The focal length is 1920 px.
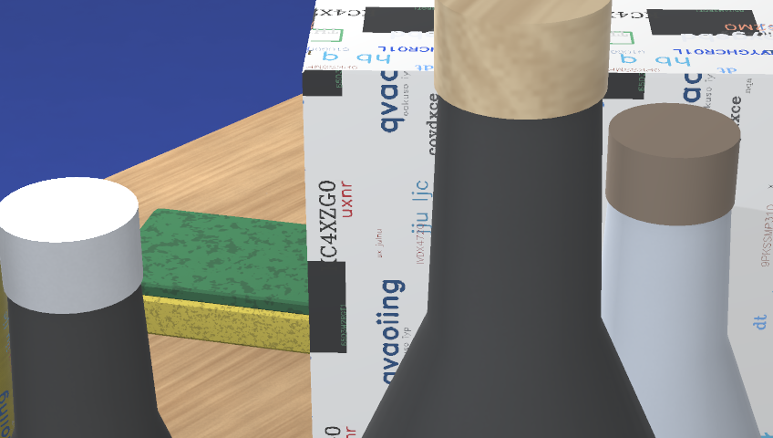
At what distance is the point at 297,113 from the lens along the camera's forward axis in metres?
1.006

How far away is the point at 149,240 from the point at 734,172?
1.420 ft

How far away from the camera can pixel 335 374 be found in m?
0.576

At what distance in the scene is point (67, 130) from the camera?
260.3 cm

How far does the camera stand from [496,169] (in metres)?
0.323

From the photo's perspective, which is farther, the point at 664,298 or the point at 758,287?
the point at 758,287

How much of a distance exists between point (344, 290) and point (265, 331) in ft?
0.764

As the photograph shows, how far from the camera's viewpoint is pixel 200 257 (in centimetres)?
81.4

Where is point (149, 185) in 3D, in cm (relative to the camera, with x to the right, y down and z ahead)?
(-11.5, -1.6, 93.2)

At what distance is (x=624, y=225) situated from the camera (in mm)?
441

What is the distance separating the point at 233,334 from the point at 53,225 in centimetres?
39.9

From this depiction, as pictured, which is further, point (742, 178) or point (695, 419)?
point (742, 178)

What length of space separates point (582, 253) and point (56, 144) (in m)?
2.283

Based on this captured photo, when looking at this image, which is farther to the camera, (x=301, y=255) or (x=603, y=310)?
(x=301, y=255)

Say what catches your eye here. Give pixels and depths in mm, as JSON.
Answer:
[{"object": "sponge", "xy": [226, 279], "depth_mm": 797}]

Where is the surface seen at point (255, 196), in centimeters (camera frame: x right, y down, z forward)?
(-6.3, -1.1, 92.1)

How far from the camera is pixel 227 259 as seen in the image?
2.667 feet

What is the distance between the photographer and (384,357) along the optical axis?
572 millimetres
